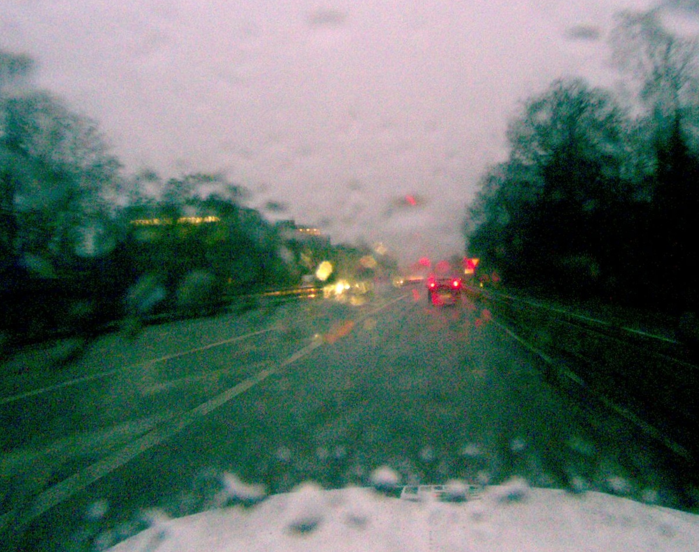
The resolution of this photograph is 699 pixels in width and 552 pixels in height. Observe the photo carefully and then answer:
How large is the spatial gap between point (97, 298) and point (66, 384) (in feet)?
103

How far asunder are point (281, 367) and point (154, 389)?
2.29 metres

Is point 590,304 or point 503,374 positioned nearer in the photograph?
point 503,374

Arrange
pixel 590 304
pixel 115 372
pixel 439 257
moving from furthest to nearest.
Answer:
pixel 439 257 > pixel 590 304 > pixel 115 372

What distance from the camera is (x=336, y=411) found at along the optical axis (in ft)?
22.5

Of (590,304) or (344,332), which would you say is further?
(590,304)

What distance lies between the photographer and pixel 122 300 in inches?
1633

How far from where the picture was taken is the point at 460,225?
47.1 meters

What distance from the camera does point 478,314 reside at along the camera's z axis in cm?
4712

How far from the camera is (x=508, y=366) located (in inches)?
363

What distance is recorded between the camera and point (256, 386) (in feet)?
28.5

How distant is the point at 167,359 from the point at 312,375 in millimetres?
4311

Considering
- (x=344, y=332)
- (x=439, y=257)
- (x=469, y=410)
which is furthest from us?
(x=439, y=257)

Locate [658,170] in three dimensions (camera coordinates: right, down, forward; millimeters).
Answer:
(24064, -8101, 40758)

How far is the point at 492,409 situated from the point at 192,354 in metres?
8.58

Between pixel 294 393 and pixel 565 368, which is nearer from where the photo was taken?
pixel 294 393

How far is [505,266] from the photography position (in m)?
46.6

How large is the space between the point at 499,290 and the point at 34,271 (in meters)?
32.6

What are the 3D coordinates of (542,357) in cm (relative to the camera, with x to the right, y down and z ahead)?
(358, 148, 996)

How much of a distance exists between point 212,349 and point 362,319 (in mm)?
7339

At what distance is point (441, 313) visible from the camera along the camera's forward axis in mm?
26714

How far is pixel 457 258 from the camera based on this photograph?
47.3m

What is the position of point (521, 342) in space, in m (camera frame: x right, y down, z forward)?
(4.04, 1.50, 12.58)
